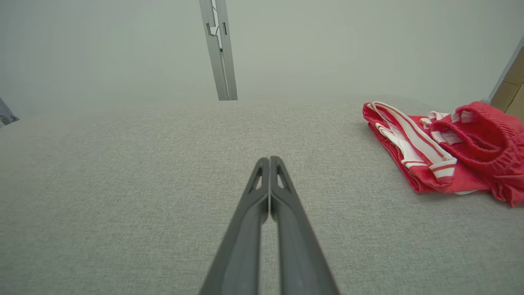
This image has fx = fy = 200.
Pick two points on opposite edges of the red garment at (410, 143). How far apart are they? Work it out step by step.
Physical span ≈ 15.6 cm
Edge pixels: (373, 102), (455, 193)
Apparent span = √((455 - 373)² + (193 - 102)²) = 122 px
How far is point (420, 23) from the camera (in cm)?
60.2
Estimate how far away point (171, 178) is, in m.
0.26
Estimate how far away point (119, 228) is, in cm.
20.8
